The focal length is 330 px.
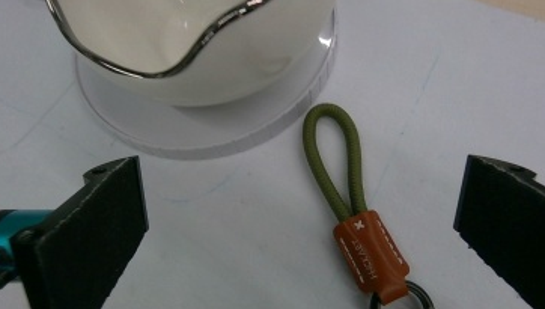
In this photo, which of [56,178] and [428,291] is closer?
[428,291]

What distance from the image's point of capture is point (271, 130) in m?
0.18

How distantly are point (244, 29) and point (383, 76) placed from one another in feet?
0.37

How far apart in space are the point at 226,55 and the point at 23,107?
175 mm

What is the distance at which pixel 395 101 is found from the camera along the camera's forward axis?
188 mm

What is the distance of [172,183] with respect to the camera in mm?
182

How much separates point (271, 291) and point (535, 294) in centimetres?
10.8

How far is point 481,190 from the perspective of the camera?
0.09 m

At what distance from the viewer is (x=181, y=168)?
0.18m

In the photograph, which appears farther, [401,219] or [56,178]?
[56,178]

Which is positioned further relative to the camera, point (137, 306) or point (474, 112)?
point (474, 112)

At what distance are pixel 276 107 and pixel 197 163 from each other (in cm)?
5.4

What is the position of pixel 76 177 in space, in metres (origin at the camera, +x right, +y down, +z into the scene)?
(-0.115, 0.013, 0.188)

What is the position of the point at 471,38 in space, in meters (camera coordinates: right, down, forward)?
(0.120, -0.070, 0.199)

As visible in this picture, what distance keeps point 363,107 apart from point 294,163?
2.04 inches

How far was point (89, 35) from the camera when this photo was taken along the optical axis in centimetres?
15.0

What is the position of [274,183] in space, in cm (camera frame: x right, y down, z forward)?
(0.1, 1.5, 17.7)

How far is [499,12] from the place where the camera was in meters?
0.20

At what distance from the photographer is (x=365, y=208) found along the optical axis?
0.534ft

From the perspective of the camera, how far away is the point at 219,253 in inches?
6.53

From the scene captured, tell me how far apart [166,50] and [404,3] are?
154 mm
